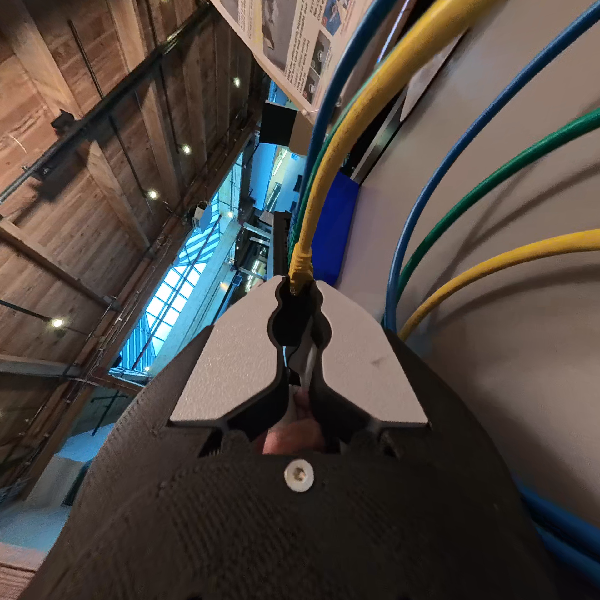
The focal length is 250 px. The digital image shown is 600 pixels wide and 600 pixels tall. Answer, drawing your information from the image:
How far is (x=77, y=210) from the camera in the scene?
131.89 inches

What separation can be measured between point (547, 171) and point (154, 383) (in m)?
0.18

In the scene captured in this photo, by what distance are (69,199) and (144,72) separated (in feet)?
5.83

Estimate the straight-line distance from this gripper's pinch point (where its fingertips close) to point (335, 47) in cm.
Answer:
37.2

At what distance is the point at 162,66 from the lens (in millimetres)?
3699

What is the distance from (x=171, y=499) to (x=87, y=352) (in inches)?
235.42

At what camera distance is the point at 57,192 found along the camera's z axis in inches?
116.82

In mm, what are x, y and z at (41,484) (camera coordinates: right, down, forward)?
(-3976, 2829, 3866)

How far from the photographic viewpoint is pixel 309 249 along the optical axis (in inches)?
4.62

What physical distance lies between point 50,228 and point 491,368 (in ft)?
14.44

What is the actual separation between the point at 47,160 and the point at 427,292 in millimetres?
3417

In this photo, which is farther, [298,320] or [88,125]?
[88,125]

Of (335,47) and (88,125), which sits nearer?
(335,47)

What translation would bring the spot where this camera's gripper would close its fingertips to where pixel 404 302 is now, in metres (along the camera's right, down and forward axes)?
(0.077, 0.010, 0.041)

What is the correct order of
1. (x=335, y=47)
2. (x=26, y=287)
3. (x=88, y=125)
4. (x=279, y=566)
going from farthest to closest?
(x=26, y=287), (x=88, y=125), (x=335, y=47), (x=279, y=566)

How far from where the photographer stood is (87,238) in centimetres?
371.2

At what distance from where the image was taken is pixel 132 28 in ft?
9.20

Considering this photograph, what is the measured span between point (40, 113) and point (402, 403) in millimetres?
3971

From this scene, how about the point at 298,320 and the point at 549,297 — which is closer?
the point at 549,297

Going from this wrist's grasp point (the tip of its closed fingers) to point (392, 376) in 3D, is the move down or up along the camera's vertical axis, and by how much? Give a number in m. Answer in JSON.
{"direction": "down", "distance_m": 0.031}

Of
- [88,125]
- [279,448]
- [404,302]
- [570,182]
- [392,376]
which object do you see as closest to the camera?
[392,376]

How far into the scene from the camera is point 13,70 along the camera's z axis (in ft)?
7.00

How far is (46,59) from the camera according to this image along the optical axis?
2096 millimetres

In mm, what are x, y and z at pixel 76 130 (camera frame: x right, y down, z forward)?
(-2164, -1635, 2432)

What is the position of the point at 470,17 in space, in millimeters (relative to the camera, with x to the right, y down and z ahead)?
(33, -55, 49)

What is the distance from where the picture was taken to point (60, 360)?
4.21 m

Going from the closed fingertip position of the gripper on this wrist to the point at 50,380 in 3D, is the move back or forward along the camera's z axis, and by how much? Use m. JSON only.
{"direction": "forward", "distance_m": 3.929}
